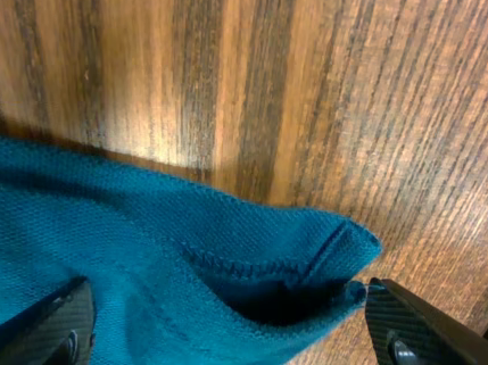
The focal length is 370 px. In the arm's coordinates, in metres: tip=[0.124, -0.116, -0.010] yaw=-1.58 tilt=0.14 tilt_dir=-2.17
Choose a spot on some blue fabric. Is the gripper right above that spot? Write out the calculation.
Blue fabric: at (220, 272)
Going straight down, the gripper lands at: (236, 294)
Offset right in the image ≈ -0.004 m
Offset up in the image ≈ 0.006 m
Image right, in the arm's axes = (cos(yaw), sin(yaw)) = (cos(-1.58), sin(-1.58)) = (-0.009, -1.000)
Image up, in the arm's axes = (-sin(yaw), cos(yaw)) = (1.000, -0.009)
Move = offset right × image right + offset up × image up = -0.004 × (-0.009, -1.000) + 0.006 × (1.000, -0.009) = (0.006, 0.004) m
New position = tip + move = (0.124, -0.116) + (0.006, 0.004) = (0.130, -0.112) m
Length of the move = √(0.006² + 0.004²) = 0.007 m
Lined up (within 0.02 m)? 0.007 < 0.02, so yes
